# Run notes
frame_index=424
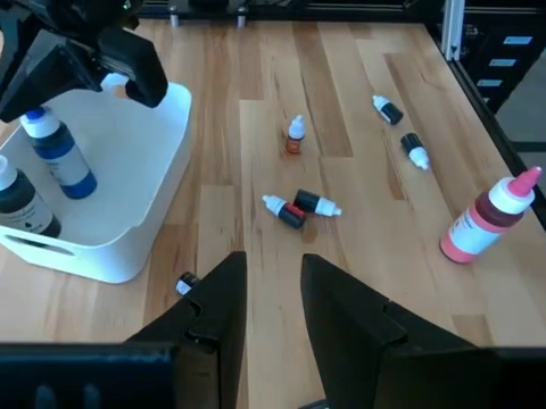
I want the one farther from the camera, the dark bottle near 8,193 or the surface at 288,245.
The surface at 288,245
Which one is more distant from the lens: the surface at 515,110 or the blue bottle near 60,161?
The surface at 515,110
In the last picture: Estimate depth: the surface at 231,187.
Around 41.2 centimetres
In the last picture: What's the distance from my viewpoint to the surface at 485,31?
Around 70.5 centimetres
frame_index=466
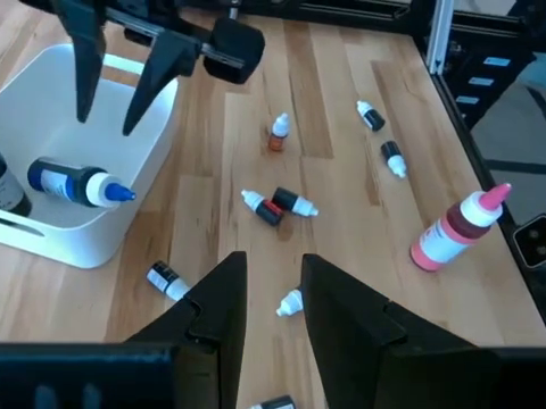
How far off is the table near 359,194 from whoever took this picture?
Around 43.7 centimetres
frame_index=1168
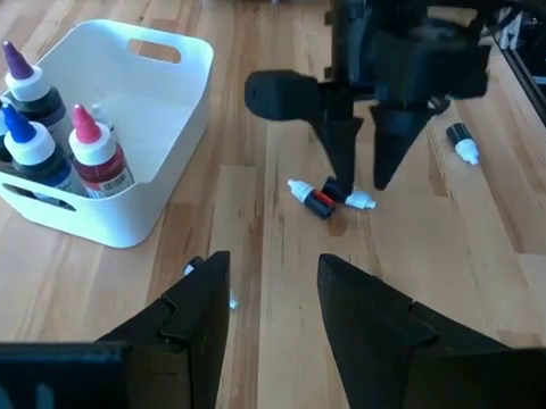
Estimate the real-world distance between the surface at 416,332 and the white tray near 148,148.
Around 35.1 centimetres
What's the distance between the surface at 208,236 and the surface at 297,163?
Around 12.3 centimetres
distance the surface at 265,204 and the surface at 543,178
Around 29.9 centimetres
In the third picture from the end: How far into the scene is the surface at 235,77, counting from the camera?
Around 53.5 centimetres
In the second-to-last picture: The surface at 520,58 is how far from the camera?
Around 74.9 centimetres
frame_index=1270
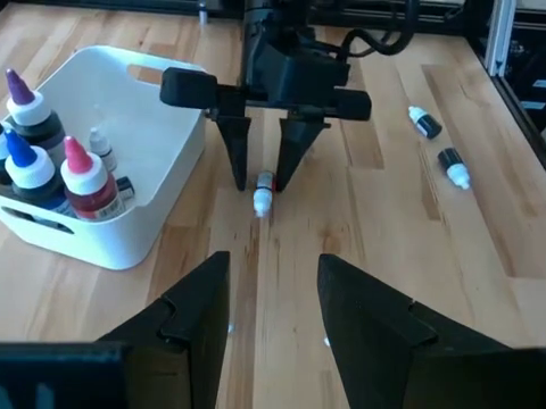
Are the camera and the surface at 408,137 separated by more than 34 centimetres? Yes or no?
Yes
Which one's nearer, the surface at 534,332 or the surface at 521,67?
The surface at 534,332
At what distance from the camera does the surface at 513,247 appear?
Around 37.3 centimetres
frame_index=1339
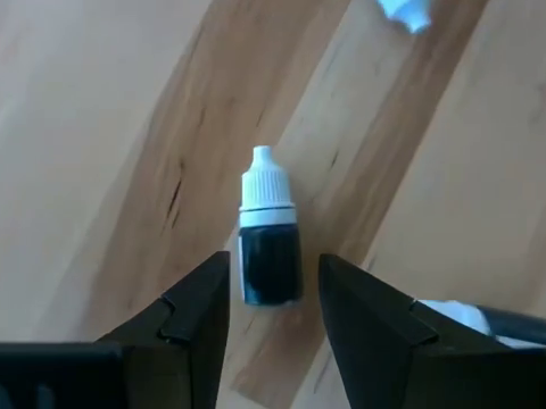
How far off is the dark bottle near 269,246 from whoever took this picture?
Around 11.3 centimetres
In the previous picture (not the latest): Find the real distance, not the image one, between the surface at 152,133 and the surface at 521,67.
Around 66.7 centimetres
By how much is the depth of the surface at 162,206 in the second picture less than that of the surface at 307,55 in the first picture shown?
20.8 centimetres
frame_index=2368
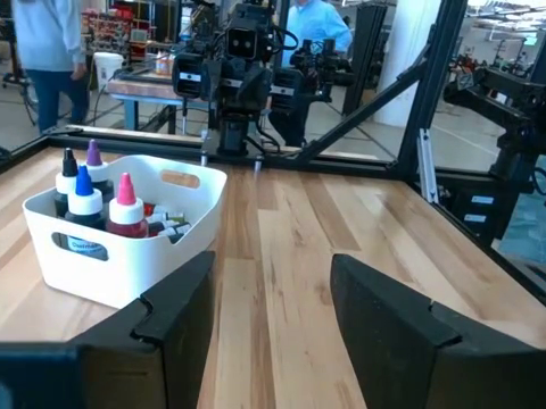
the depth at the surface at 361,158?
Around 86.6 centimetres
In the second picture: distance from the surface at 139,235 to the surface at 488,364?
Around 34.7 centimetres
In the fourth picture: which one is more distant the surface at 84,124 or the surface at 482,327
The surface at 84,124
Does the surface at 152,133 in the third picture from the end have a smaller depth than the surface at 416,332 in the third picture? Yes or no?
No
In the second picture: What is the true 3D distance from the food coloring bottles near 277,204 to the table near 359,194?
Around 10.4 centimetres
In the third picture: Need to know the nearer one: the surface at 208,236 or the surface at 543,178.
The surface at 208,236
